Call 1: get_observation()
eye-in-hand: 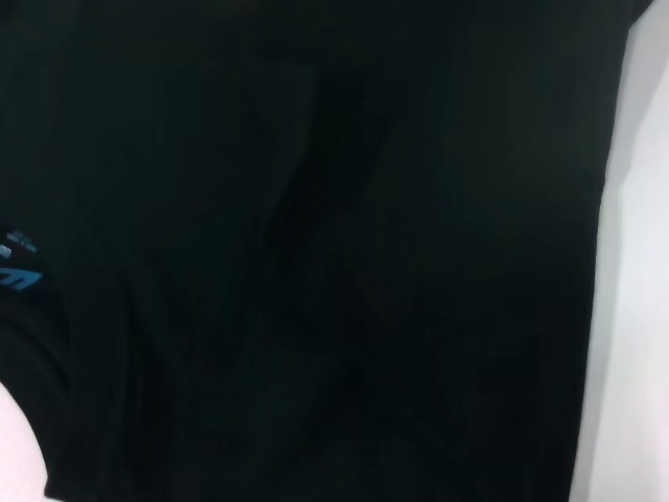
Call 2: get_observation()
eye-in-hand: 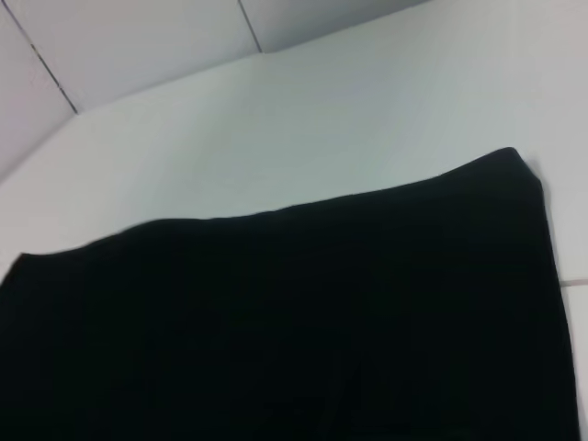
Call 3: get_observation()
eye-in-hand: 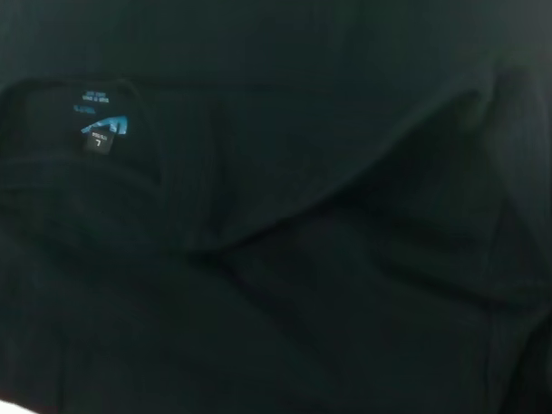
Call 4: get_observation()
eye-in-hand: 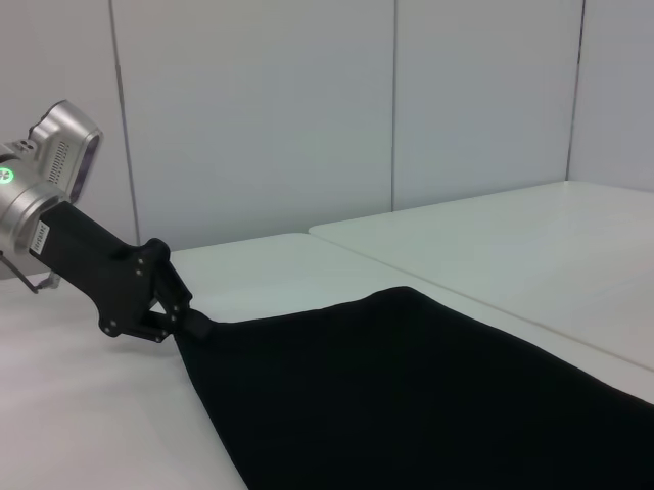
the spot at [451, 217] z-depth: 0.931 metres
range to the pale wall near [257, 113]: 0.845 metres
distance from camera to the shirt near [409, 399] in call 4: 0.414 metres
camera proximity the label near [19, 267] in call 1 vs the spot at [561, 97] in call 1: The spot at [561, 97] in call 1
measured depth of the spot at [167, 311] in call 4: 0.480 metres
